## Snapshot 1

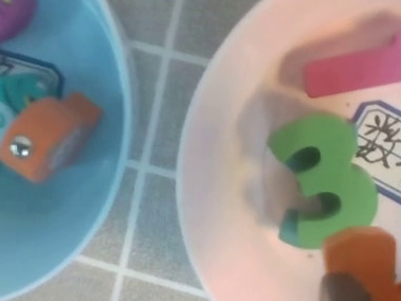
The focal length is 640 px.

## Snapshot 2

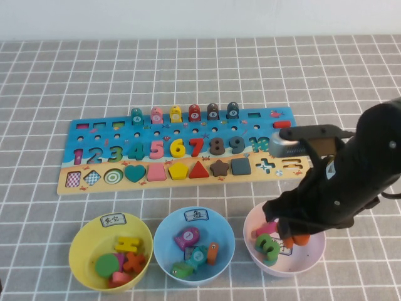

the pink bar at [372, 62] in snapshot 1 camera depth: 19.0cm.
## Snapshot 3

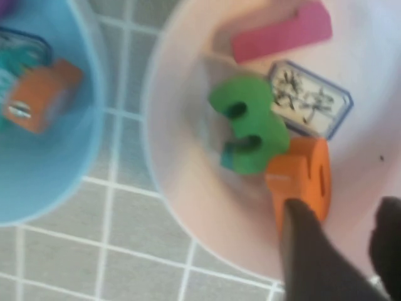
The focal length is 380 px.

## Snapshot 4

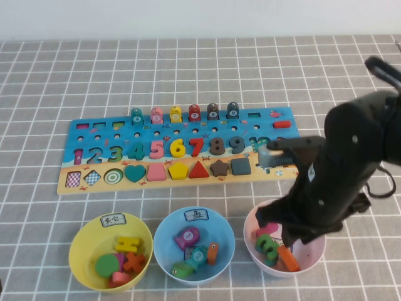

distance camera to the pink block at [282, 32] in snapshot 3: 14.8cm.
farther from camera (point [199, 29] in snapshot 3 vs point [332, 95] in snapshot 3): Point [332, 95] in snapshot 3.
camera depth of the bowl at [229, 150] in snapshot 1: 20.1cm.
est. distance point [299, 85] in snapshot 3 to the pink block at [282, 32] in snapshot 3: 2.7cm.
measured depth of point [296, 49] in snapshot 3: 16.0cm.
